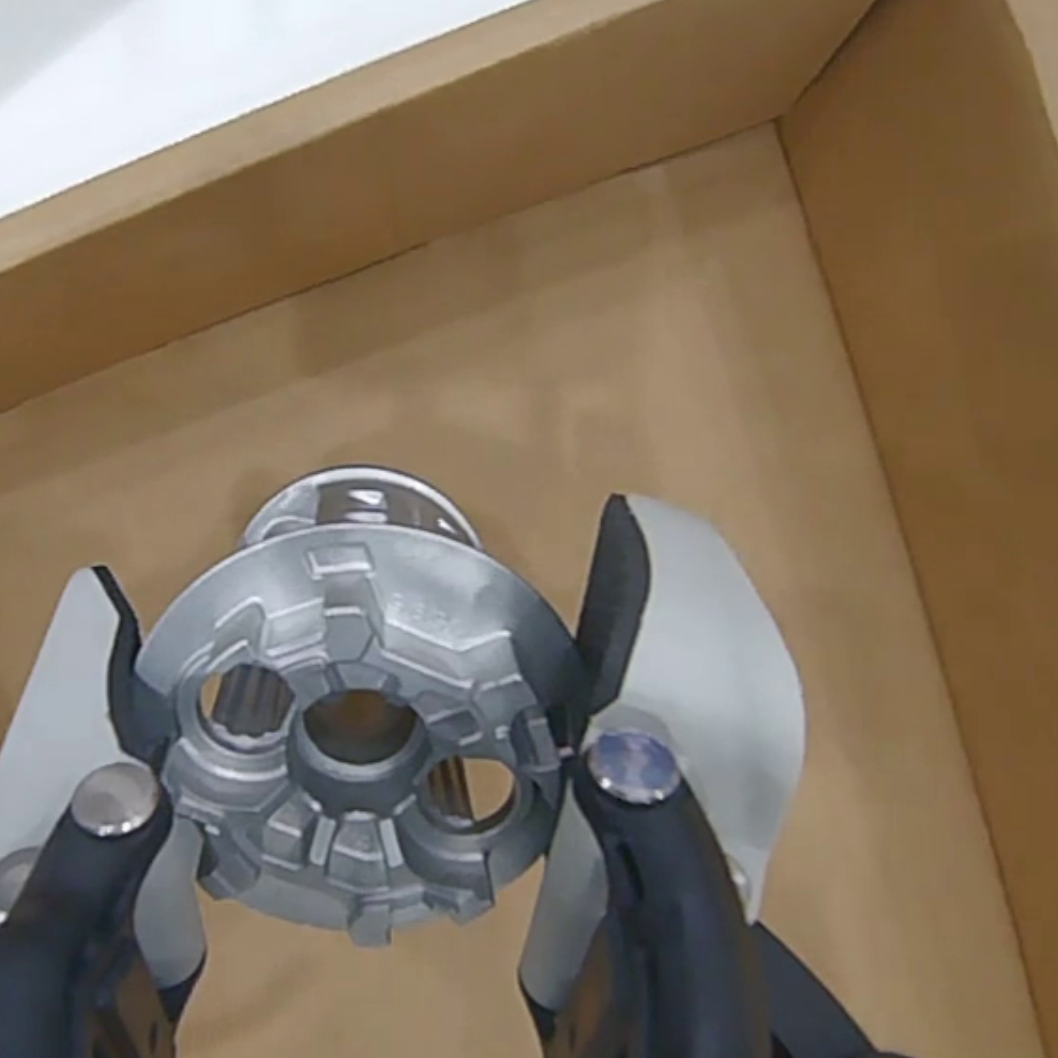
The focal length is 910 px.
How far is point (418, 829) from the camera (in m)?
0.114
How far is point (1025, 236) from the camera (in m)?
0.120
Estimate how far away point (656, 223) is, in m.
0.182
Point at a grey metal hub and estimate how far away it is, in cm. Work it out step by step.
Location: (360, 656)
Opposite edges: (210, 570), (510, 882)
Apparent size = √((510 − 210)² + (882 − 570)²) = 433 px
True size ≈ 5.4 cm
Depth = focal length × true size / apparent size = 910 × 5.4 / 433 = 11.3 cm
